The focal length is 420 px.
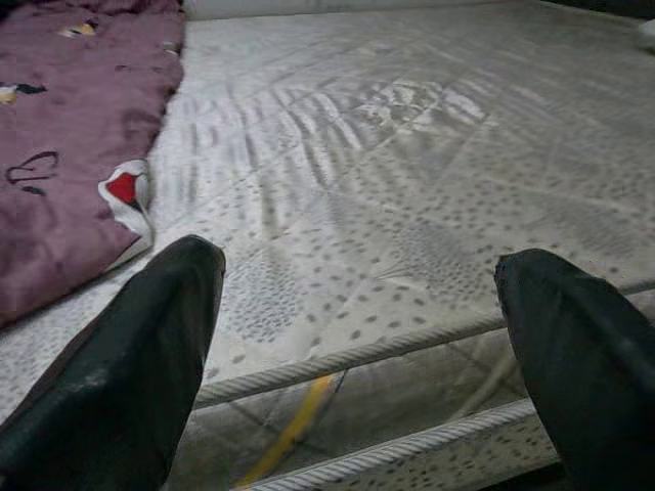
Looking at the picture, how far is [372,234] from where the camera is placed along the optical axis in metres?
0.384

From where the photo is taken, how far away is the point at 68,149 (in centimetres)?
46.1

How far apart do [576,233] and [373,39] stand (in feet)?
2.783

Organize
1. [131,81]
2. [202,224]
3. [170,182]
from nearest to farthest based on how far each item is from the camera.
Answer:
[202,224] < [170,182] < [131,81]

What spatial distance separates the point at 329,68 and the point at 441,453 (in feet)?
2.396

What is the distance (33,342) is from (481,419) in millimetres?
318

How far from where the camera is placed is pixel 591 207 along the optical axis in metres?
0.416

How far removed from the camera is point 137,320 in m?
0.064

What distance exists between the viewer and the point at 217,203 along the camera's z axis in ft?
1.427

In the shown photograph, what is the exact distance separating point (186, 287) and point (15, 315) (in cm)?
30.0

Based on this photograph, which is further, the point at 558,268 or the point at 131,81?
the point at 131,81

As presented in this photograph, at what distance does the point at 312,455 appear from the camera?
271mm

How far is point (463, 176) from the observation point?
46.7 centimetres

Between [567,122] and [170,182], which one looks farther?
[567,122]

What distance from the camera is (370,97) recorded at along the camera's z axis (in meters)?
0.687

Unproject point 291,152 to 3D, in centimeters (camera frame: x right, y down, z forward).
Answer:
(-4.6, -11.3, 52.7)

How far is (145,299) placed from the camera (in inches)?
2.68

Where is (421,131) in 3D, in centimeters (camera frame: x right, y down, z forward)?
(12.7, -15.2, 57.1)

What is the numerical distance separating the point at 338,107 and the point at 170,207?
0.332m

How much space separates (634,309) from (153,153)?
0.551 meters

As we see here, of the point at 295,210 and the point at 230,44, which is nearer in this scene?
the point at 295,210

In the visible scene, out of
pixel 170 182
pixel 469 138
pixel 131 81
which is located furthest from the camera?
pixel 131 81

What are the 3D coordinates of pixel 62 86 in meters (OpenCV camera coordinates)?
(-0.433, -0.256, 0.684)
